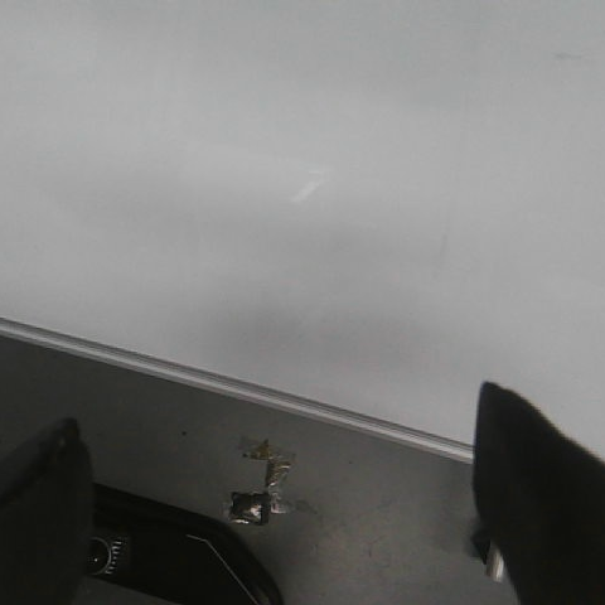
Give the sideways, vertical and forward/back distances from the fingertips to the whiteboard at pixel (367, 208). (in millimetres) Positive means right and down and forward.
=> (+39, -3, +190)
